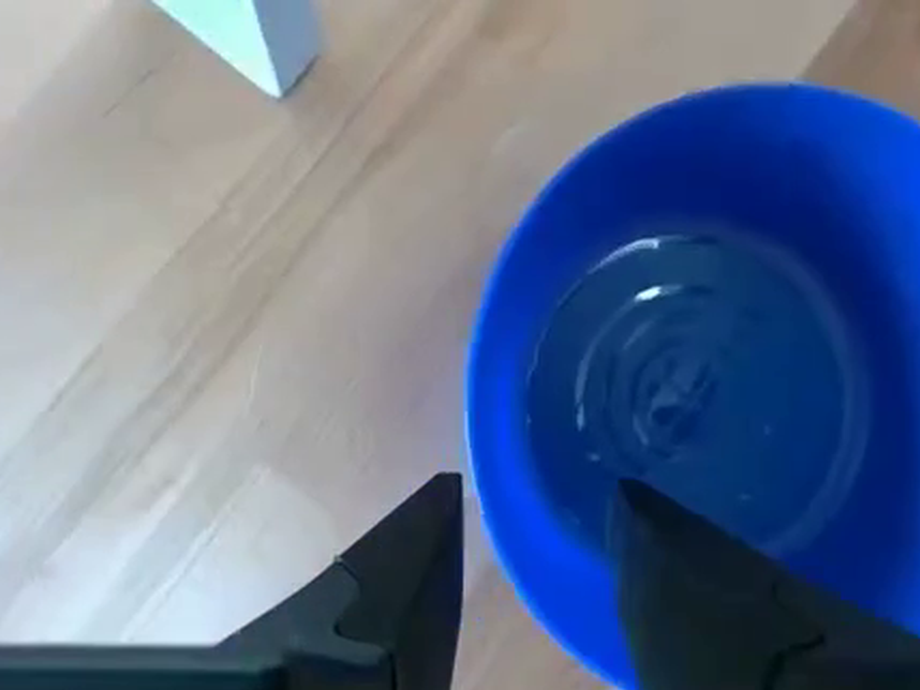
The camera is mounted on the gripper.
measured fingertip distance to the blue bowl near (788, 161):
9.5 centimetres
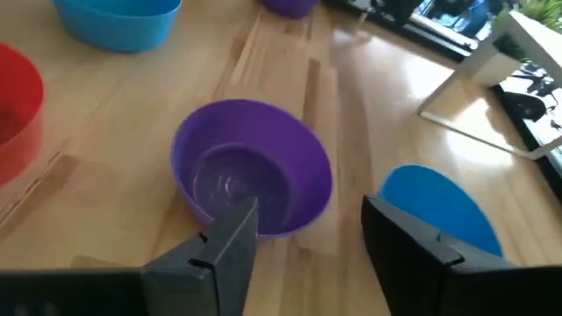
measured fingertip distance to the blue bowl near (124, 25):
25.7 centimetres
